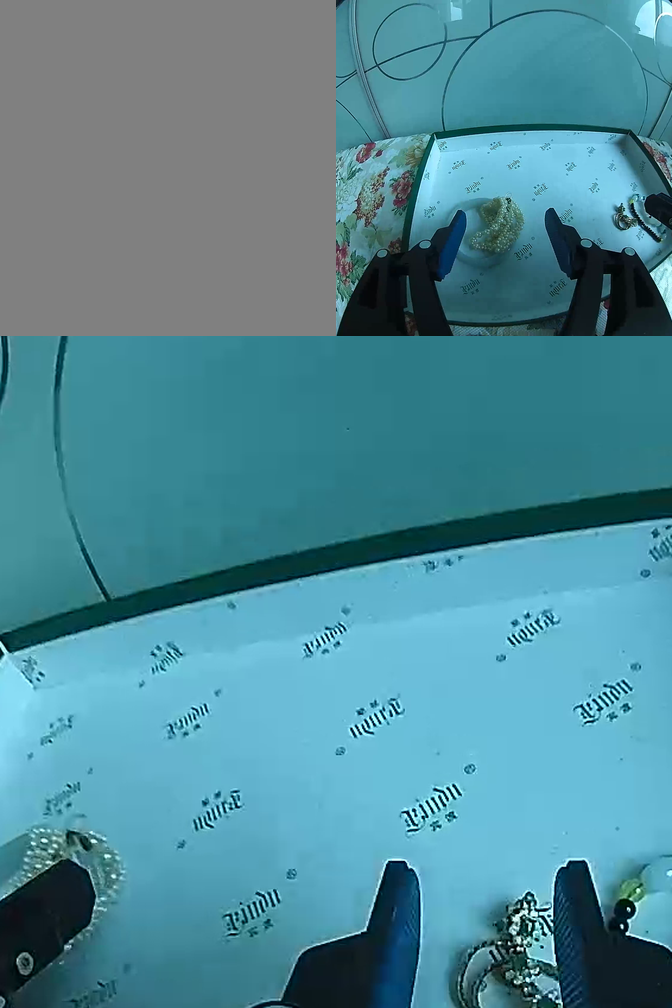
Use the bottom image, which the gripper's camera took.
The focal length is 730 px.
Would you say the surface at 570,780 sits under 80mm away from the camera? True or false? False
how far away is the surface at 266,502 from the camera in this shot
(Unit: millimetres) 351
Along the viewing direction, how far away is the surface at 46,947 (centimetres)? 15.6
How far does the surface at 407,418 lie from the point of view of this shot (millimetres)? 302
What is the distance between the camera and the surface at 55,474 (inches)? 14.4
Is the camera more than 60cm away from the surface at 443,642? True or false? False
